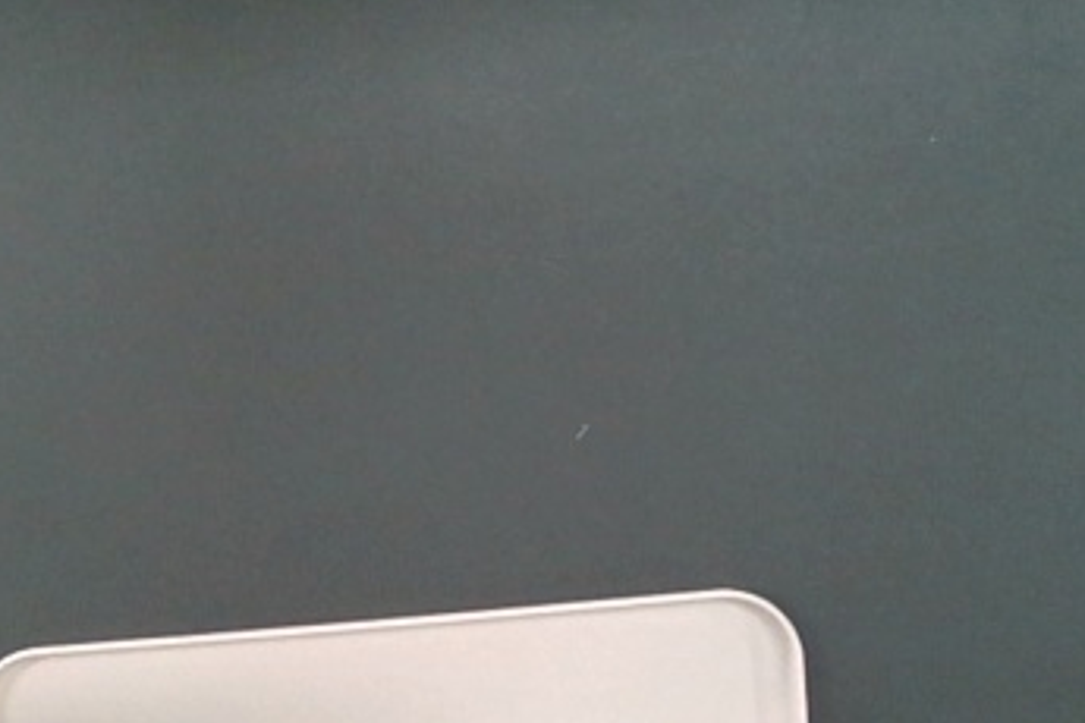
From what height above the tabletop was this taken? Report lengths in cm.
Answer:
The camera is at 54.4 cm.
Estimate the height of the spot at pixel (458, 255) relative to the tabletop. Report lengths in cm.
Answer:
Its height is 0.0 cm.
